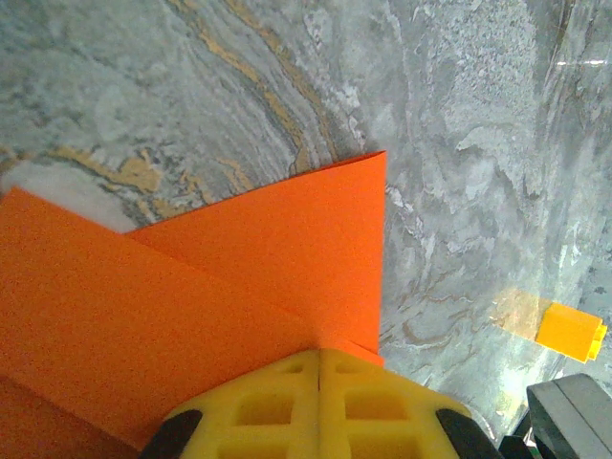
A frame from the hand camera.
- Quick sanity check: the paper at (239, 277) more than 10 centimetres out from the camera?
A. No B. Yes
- A
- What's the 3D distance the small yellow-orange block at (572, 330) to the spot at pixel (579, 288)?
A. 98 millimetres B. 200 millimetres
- B
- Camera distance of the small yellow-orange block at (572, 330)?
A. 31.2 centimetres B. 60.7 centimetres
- A
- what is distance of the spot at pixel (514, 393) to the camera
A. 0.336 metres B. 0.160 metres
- A
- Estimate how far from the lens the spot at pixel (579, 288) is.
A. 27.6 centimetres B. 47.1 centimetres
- B
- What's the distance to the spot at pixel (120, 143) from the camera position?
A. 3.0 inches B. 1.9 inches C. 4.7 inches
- B
